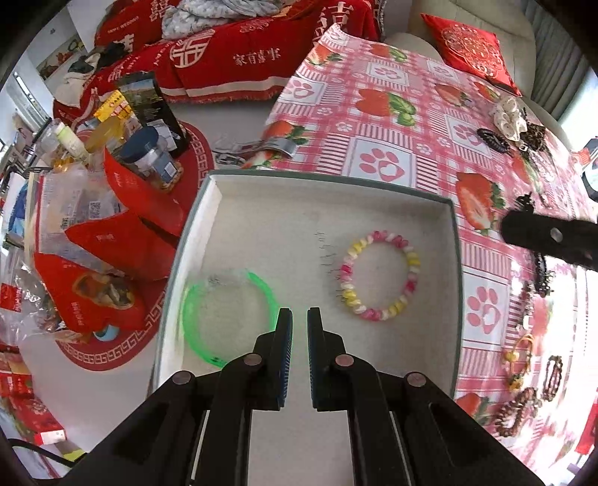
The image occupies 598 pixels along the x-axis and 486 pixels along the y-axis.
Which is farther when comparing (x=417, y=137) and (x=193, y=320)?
(x=417, y=137)

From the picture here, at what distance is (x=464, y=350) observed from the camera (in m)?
0.153

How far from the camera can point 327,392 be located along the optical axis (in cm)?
6.8

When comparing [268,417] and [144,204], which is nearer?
[268,417]

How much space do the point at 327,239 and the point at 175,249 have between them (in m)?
0.304

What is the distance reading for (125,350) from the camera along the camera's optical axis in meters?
0.347

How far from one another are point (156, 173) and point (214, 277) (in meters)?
0.380

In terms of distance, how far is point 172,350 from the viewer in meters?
0.145

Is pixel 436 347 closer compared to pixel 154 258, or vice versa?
pixel 436 347

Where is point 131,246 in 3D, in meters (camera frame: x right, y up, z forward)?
(-0.248, 0.013, 0.270)

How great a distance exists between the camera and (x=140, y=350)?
35.0 centimetres

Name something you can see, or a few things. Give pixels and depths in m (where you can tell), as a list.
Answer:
- green bangle [228,318]
- tray [456,283]: 0.142 m
- red cloth [239,63]: 0.754 m

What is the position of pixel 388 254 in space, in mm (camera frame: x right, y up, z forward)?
(70, 1, 177)

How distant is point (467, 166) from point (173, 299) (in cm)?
33.7

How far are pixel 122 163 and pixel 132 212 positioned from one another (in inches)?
9.07

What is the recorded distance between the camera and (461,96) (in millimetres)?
272

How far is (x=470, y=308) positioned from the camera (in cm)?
16.4

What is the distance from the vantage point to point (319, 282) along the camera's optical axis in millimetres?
173
